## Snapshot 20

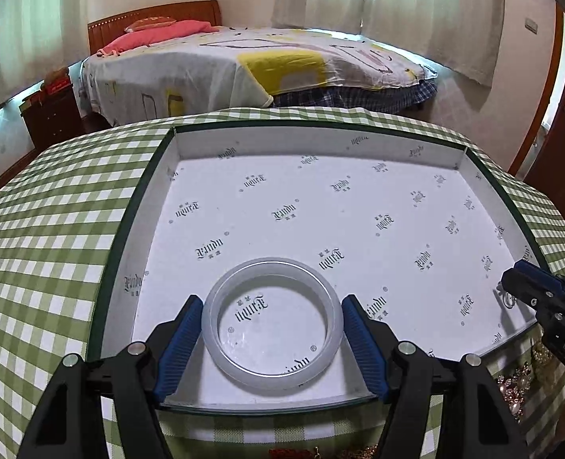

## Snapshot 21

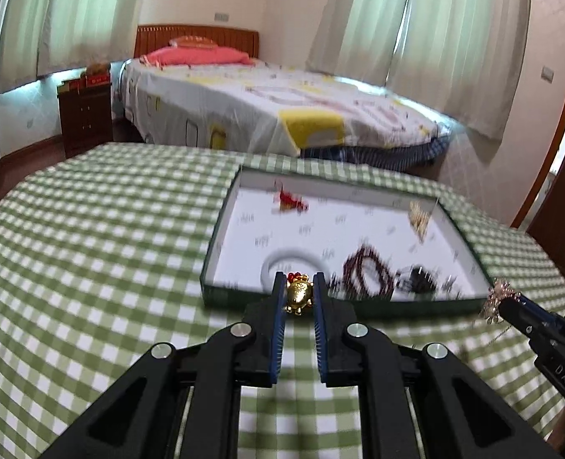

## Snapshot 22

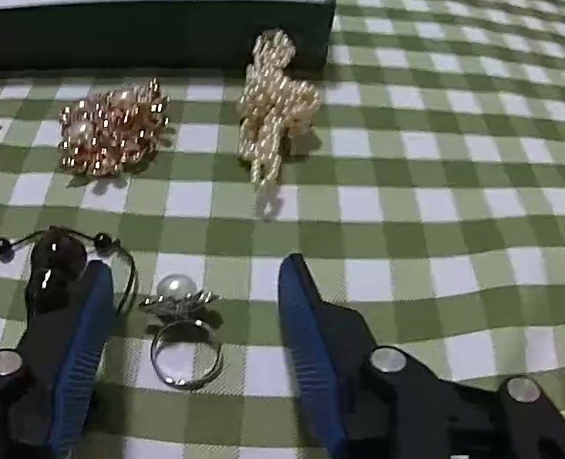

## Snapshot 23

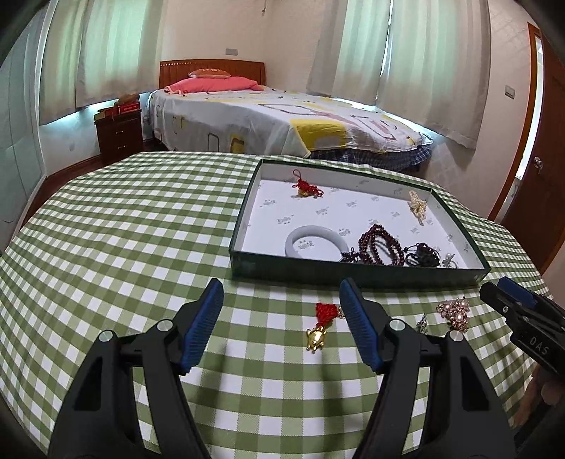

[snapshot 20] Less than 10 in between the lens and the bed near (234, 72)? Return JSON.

{"value": false}

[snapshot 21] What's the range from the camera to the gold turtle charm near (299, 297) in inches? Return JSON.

{"value_in": 4.9}

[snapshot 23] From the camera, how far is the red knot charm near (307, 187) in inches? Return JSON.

{"value_in": 12.7}

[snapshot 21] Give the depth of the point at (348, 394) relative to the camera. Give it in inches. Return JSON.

{"value_in": 6.7}

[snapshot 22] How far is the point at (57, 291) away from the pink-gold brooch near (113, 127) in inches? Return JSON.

{"value_in": 2.6}

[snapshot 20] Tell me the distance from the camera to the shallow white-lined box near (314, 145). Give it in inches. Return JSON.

{"value_in": 8.9}

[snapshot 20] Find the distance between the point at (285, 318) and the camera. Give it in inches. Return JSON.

{"value_in": 5.0}

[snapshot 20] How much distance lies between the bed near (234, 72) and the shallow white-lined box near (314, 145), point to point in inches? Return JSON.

{"value_in": 9.5}

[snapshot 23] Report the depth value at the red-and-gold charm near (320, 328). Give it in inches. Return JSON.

{"value_in": 6.3}

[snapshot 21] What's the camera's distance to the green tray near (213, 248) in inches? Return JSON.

{"value_in": 9.5}

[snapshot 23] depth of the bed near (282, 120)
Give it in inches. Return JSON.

{"value_in": 20.4}

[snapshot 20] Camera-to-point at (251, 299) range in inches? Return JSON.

{"value_in": 5.2}

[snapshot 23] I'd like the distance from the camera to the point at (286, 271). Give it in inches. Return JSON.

{"value_in": 7.4}

